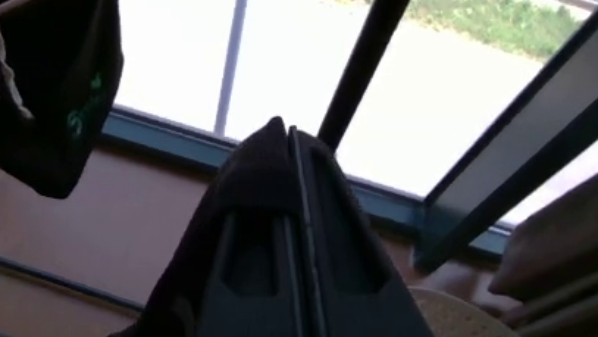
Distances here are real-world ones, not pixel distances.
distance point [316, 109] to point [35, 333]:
92cm
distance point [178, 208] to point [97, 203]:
21cm
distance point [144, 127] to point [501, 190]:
96cm
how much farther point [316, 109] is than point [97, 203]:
20cm
